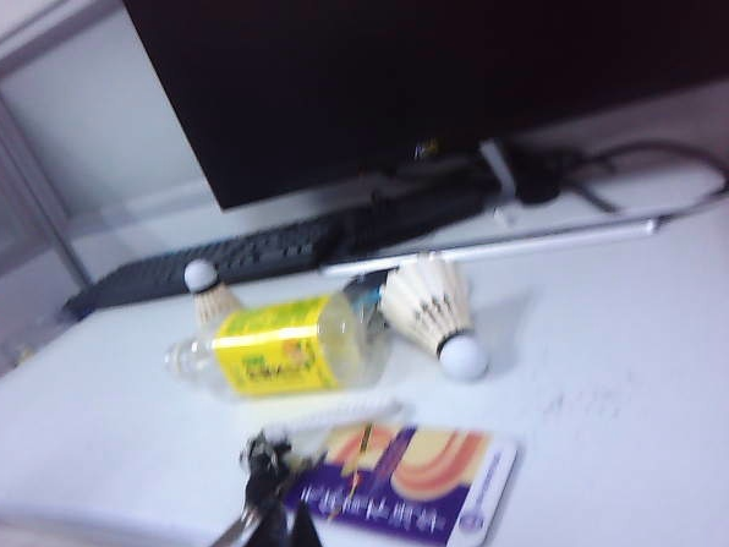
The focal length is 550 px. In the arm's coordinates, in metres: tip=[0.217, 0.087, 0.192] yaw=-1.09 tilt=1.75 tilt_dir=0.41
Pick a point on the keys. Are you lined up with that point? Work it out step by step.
Keys: at (262, 471)
Spot straight below the gripper: below the picture
Gap right in the picture ≈ -0.077 m
Gap up in the picture ≈ 0.166 m
Picture right, in the arm's axes = (cos(yaw), sin(yaw)) = (cos(-1.09), sin(-1.09)) = (0.462, -0.887)
Picture up, in the arm's axes = (-sin(yaw), cos(yaw)) = (0.887, 0.462)
Move = gap right × picture right + gap up × picture up = -0.077 × (0.462, -0.887) + 0.166 × (0.887, 0.462) = (0.112, 0.145) m
Target = tip + move = (0.217, 0.087) + (0.112, 0.145) = (0.329, 0.232) m
Length of the move = √(0.112² + 0.145²) = 0.183 m
Lined up (within 0.02 m)? 0.183 ≥ 0.02, so no
